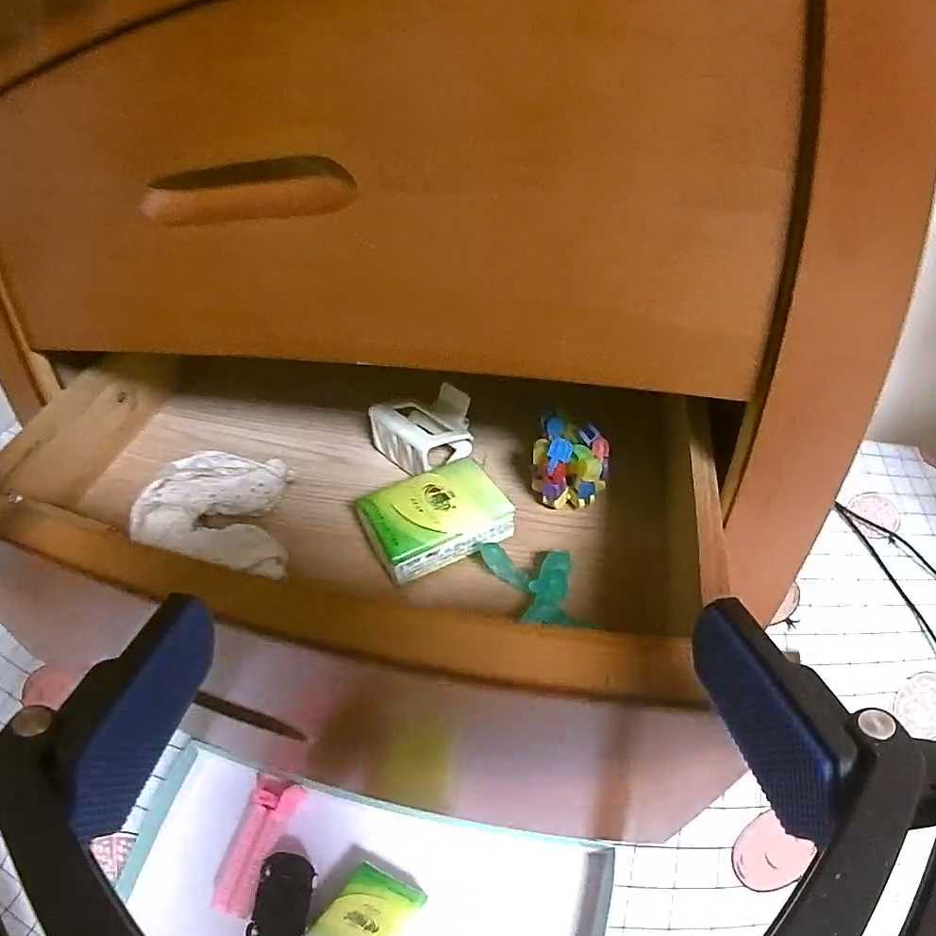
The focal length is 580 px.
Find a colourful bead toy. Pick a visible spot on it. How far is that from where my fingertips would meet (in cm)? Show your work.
Where the fingertips would meet: at (452, 587), depth ≈ 12.9 cm
Colourful bead toy: at (570, 467), depth ≈ 27.5 cm
Ahead = object depth − fingertip depth = 27.5 − 12.9 = 14.6 cm
Right of the fingertips ≈ 5.8 cm
Down from the fingertips ≈ -1.7 cm
Straight-line distance = √(ahead² + right² + down²) = √(14.6² + 5.8² + (-1.7)²) = 15.8 cm
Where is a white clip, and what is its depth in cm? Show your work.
Location: (420, 433)
Edges: (374, 446), (467, 418)
Apparent span = √((467 − 374)² + (446 − 418)²) = 97 px
True span ≈ 5.5 cm
Distance from the camera = focal length × true span / apparent span = 580 × 5.5 / 97 = 32.9 cm
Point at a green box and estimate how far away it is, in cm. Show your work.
Location: (438, 518)
Edges: (372, 545), (500, 490)
Apparent span = √((500 − 372)² + (545 − 490)²) = 139 px
True span ≈ 6.6 cm
Distance from the camera = focal length × true span / apparent span = 580 × 6.6 / 139 = 27.5 cm
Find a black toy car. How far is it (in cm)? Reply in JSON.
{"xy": [279, 904], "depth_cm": 24.6}
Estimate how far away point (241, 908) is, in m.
0.244
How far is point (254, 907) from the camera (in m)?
0.243
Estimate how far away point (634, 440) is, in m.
0.319
